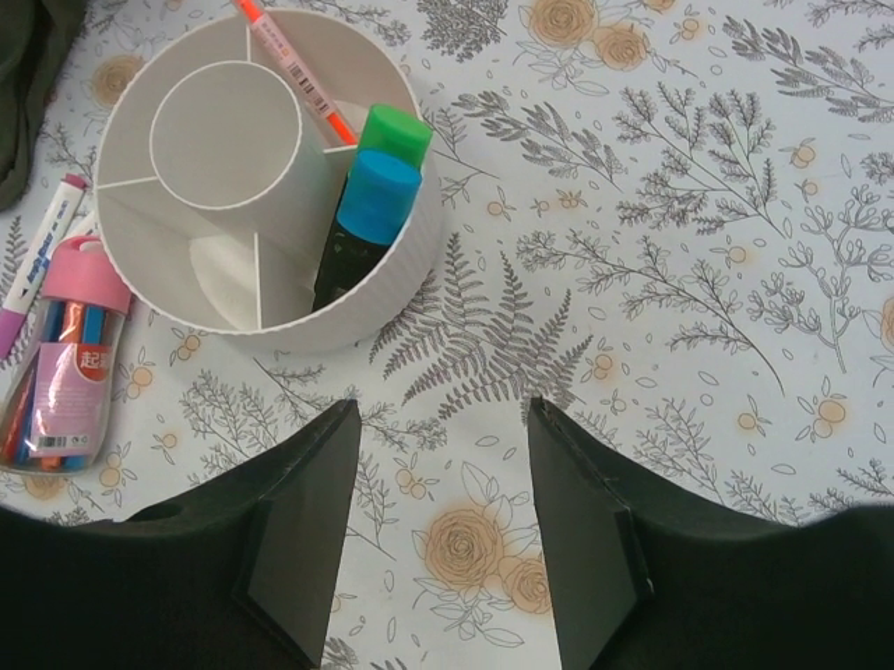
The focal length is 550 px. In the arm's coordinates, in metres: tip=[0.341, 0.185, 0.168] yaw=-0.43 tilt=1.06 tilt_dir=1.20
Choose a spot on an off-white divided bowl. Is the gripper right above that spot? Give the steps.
Off-white divided bowl: at (215, 271)
Spot straight below the gripper: (477, 428)
Error right in the picture: about -0.141 m
Error up in the picture: about 0.084 m
Picture right, in the arm's axes = (cos(yaw), sin(yaw)) = (cos(-0.43), sin(-0.43)) = (0.909, -0.417)
Picture up, in the arm's axes = (-sin(yaw), cos(yaw)) = (0.417, 0.909)
Move = error right * picture right + error up * picture up = -0.141 * (0.909, -0.417) + 0.084 * (0.417, 0.909) = (-0.093, 0.135) m
Target = tip + move = (0.341, 0.185) + (-0.093, 0.135) = (0.248, 0.320) m
Length of the move = sqrt((-0.093)^2 + 0.135^2) = 0.164 m
Lined up (within 0.02 m)? 0.164 >= 0.02, so no
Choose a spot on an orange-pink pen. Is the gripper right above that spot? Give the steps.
Orange-pink pen: at (268, 34)
Spot straight below the gripper: (477, 428)
Error right in the picture: about -0.085 m
Error up in the picture: about 0.172 m
Picture right, in the arm's axes = (cos(yaw), sin(yaw)) = (cos(-0.43), sin(-0.43)) = (0.909, -0.417)
Picture up, in the arm's axes = (-sin(yaw), cos(yaw)) = (0.417, 0.909)
Move = error right * picture right + error up * picture up = -0.085 * (0.909, -0.417) + 0.172 * (0.417, 0.909) = (-0.006, 0.192) m
Target = tip + move = (0.341, 0.185) + (-0.006, 0.192) = (0.335, 0.377) m
Length of the move = sqrt((-0.006)^2 + 0.192^2) = 0.192 m
Lined up (within 0.02 m)? 0.192 >= 0.02, so no
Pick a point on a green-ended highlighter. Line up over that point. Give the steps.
Green-ended highlighter: at (383, 182)
Spot straight below the gripper: (477, 428)
Error right in the picture: about -0.026 m
Error up in the picture: about 0.086 m
Picture right, in the arm's axes = (cos(yaw), sin(yaw)) = (cos(-0.43), sin(-0.43)) = (0.909, -0.417)
Picture up, in the arm's axes = (-sin(yaw), cos(yaw)) = (0.417, 0.909)
Move = error right * picture right + error up * picture up = -0.026 * (0.909, -0.417) + 0.086 * (0.417, 0.909) = (0.012, 0.089) m
Target = tip + move = (0.341, 0.185) + (0.012, 0.089) = (0.353, 0.274) m
Length of the move = sqrt(0.012^2 + 0.089^2) = 0.090 m
Lined up before moving (within 0.02 m)? 0.090 >= 0.02, so no
